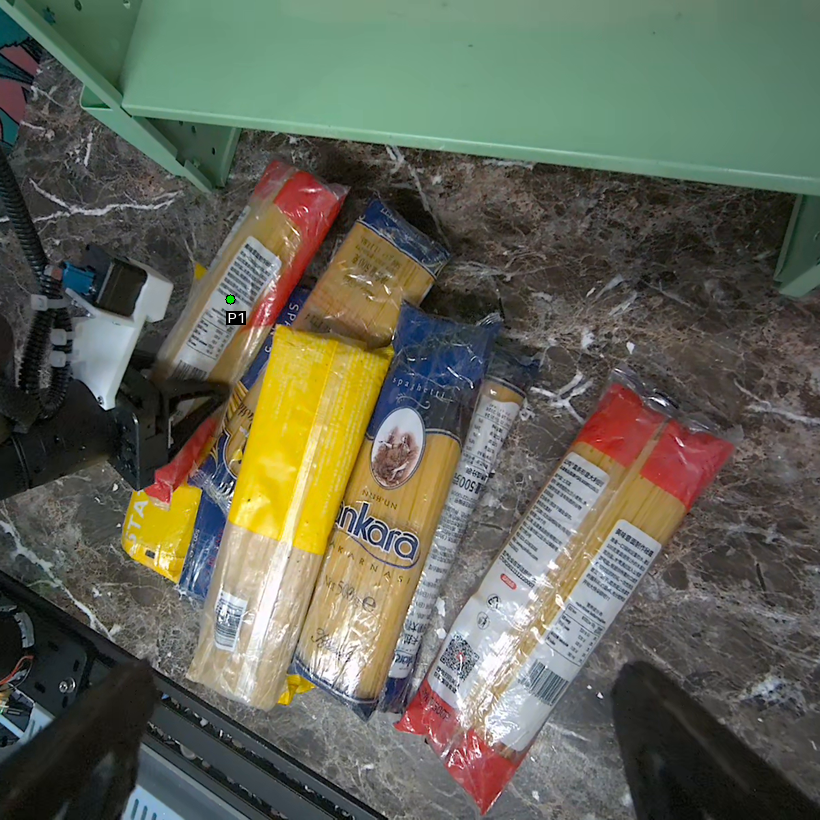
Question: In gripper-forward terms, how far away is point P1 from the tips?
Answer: Along the tool axis, point P1 sits beyond the tool tip by 32.5 cm.

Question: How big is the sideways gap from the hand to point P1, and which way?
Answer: The lateral move that lines the hand up with point P1 is 12.0 cm to the left.

